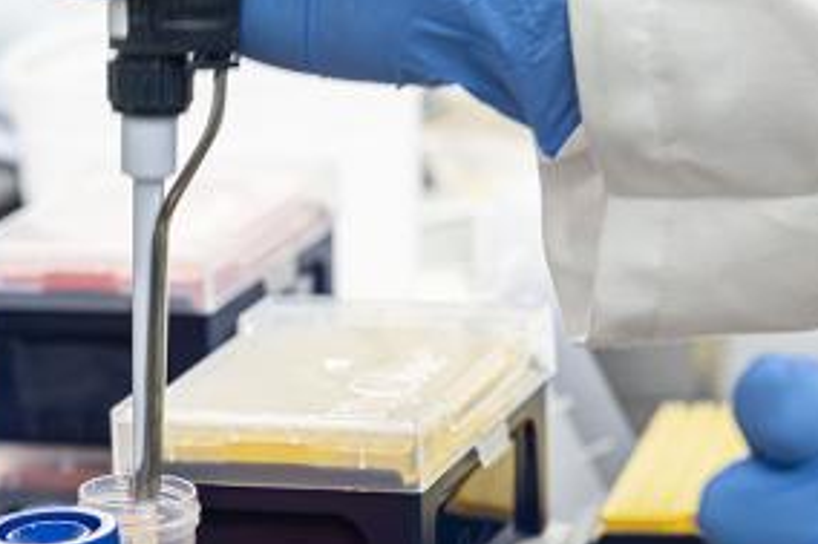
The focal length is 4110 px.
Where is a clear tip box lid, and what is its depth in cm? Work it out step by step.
Position in the image: (355, 392)
Opposite edges: (113, 438), (551, 358)
Size in pixels = √((551 - 113)² + (438 - 358)²) = 445 px
Real size ≈ 11.3 cm
Depth = focal length × real size / size in pixels = 4110 × 11.3 / 445 = 104.4 cm
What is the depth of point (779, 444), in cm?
85.0
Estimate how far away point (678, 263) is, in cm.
101.1
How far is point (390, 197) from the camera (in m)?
1.344
